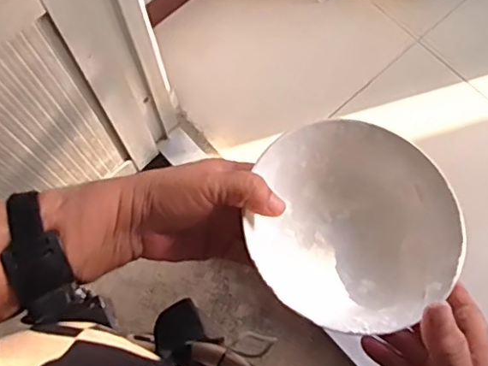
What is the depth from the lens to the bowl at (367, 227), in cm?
40.9
